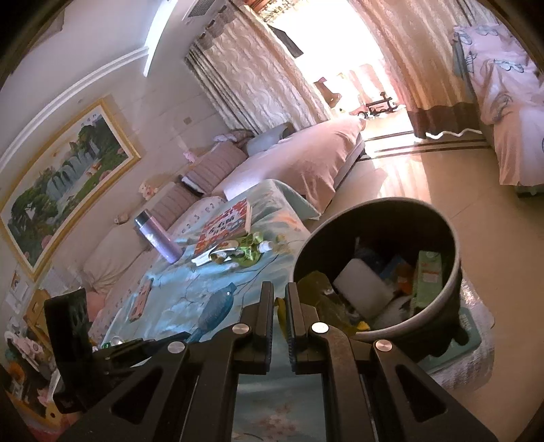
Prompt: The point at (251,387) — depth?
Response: 17.8 cm

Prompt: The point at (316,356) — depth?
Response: 6.8 cm

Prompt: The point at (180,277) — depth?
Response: 50.6 cm

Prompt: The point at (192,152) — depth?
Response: 239.2 cm

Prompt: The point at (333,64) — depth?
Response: 229.3 cm

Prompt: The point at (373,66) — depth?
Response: 202.3 cm

